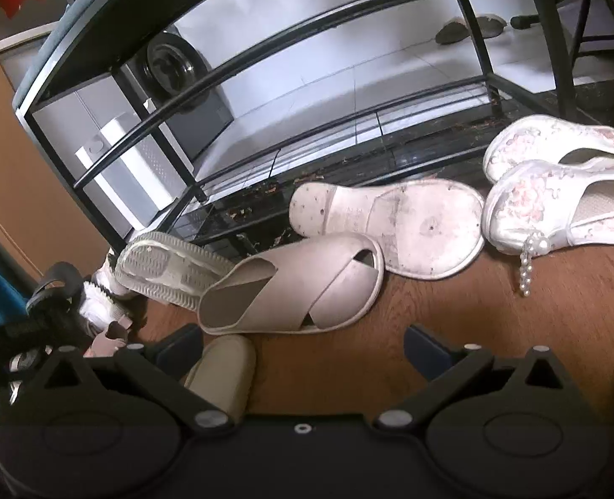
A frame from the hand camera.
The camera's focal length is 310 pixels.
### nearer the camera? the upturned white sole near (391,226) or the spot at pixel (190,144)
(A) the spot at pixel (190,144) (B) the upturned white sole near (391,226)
(B) the upturned white sole near (391,226)

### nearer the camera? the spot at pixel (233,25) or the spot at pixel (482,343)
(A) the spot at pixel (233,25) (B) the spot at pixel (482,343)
(B) the spot at pixel (482,343)

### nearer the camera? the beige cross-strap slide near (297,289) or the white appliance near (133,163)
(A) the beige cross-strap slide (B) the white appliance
(A) the beige cross-strap slide

